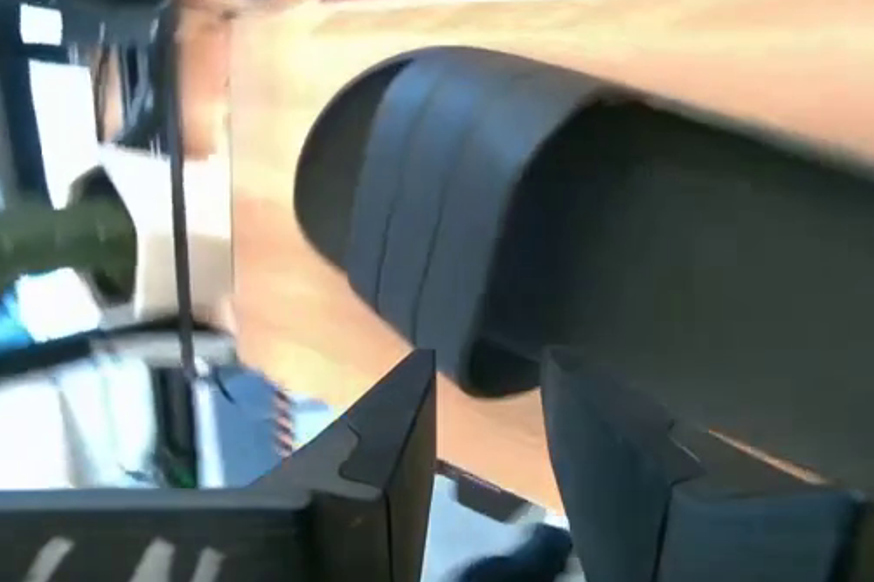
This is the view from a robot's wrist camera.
Taken left-right from the claw, the black slide @ (775, 336) is located 9.2 centimetres to the right.
The along-axis distance from the fingertips to the black slide @ (775, 336) works out to 6.0 centimetres.
